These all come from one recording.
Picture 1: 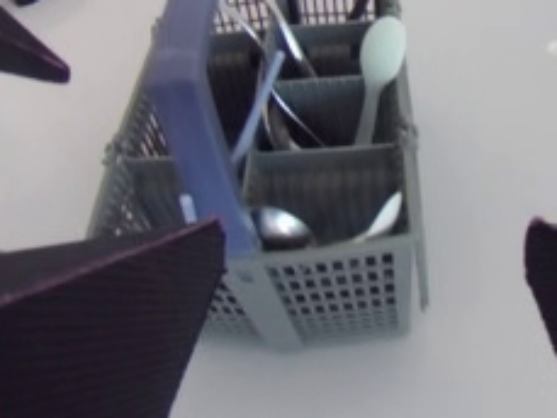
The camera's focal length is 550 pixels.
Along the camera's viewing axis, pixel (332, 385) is 30.8 cm out.
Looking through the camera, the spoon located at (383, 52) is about 26.6 cm away.
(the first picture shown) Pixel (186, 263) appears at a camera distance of 9.3 cm.
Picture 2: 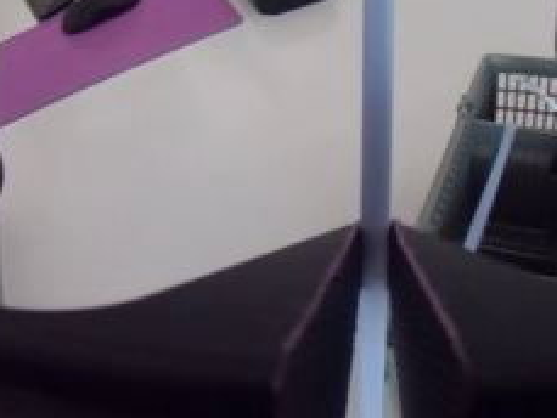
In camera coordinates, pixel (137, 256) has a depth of 44.2 cm.
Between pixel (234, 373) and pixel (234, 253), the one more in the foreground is pixel (234, 373).
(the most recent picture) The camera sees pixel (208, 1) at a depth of 71.1 cm.
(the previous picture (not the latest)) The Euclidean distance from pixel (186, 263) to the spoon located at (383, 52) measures 20.6 cm.
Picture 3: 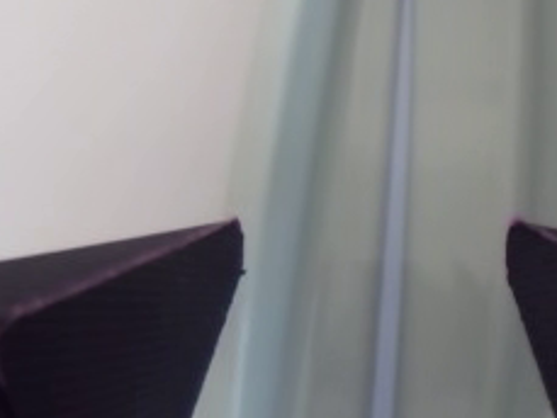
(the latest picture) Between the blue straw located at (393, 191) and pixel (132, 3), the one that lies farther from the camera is pixel (132, 3).
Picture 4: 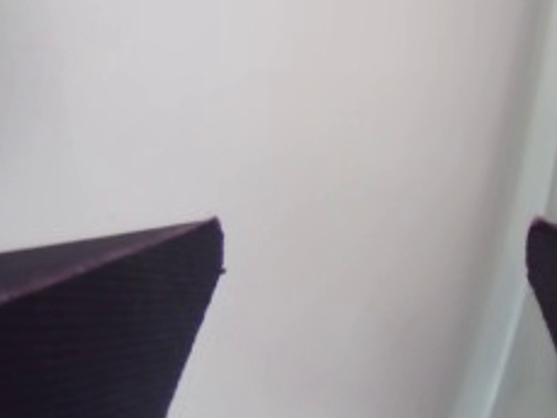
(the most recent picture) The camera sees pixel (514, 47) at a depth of 20.0 cm.
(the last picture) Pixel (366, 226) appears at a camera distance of 19.8 cm.
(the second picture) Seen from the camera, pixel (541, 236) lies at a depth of 33.8 cm.
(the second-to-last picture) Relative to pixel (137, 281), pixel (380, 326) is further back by 9.0 cm.
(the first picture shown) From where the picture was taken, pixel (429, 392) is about 29.3 cm away.
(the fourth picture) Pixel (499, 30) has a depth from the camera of 20.4 cm.
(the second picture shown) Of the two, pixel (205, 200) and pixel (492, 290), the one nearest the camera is pixel (492, 290).
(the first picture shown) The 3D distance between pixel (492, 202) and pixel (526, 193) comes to 2.5 cm.
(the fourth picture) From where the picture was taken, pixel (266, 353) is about 19.6 cm away.
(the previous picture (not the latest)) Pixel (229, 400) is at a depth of 13.3 cm.
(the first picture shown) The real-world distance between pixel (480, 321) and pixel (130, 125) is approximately 22.8 cm.
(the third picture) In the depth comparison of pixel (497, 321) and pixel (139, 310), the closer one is pixel (139, 310).
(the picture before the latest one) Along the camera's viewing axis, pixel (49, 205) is 20.0 cm out.
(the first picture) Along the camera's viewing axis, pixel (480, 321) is 30.9 cm out.
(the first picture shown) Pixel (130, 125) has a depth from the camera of 29.1 cm.
